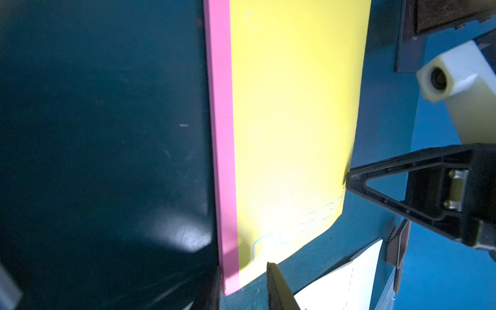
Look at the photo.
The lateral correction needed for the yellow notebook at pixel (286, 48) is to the right.
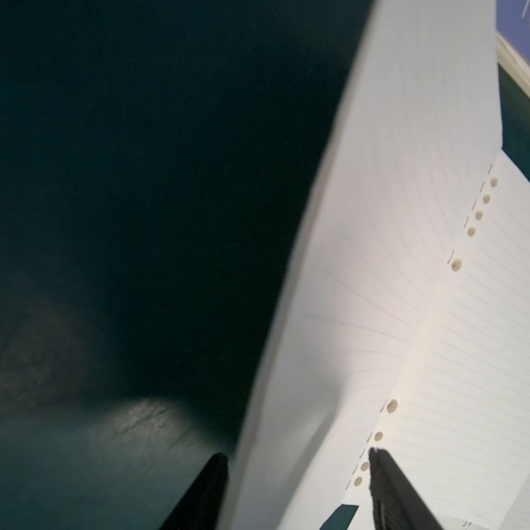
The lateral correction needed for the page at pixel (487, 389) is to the right.
